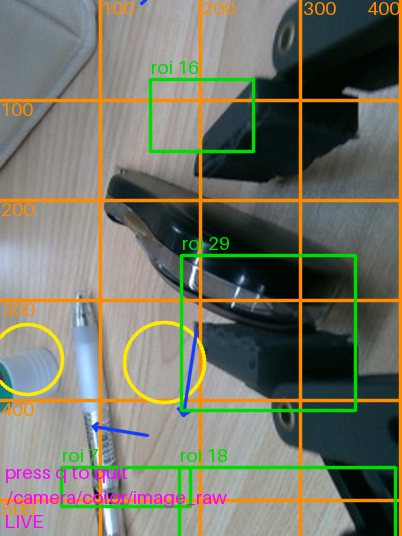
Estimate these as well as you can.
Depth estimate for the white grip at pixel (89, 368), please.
approximately 16.0 centimeters
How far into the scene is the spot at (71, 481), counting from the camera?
approximately 19.1 centimeters
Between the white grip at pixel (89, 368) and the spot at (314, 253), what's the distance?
approximately 11.7 centimeters
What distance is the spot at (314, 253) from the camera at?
approximately 8.7 centimeters
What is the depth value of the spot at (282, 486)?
approximately 11.8 centimeters
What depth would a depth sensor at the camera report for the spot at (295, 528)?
approximately 11.6 centimeters
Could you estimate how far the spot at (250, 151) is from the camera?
approximately 7.9 centimeters
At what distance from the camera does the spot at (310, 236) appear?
approximately 10.8 centimeters
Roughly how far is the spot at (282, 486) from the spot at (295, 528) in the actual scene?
approximately 1.4 centimeters
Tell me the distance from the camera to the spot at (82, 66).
approximately 15.8 centimeters
